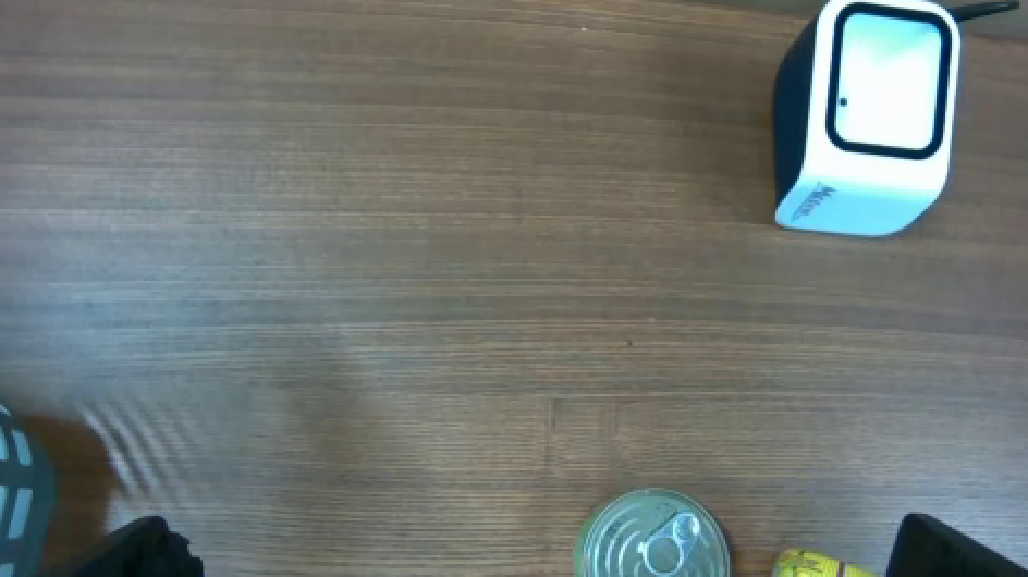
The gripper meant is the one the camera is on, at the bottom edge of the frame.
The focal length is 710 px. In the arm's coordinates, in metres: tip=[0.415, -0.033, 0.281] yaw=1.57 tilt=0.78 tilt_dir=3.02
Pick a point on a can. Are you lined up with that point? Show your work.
Can: at (650, 549)
Going straight down, the gripper lands at: (466, 540)
Offset right in the image ≈ 0.090 m
Offset up in the image ≈ -0.004 m
Image right, in the arm's axes = (cos(yaw), sin(yaw)) = (cos(1.57), sin(1.57)) = (0.001, 1.000)
Image up, in the arm's axes = (-sin(yaw), cos(yaw)) = (-1.000, 0.001)
Move = offset right × image right + offset up × image up = 0.090 × (0.001, 1.000) + (-0.004) × (-1.000, 0.001) = (0.004, 0.090) m
New position = tip + move = (0.415, -0.033) + (0.004, 0.090) = (0.419, 0.057) m
Distance to move = √(0.004² + 0.090²) = 0.090 m
Lined up (within 0.02 m)? 0.090 ≥ 0.02, so no
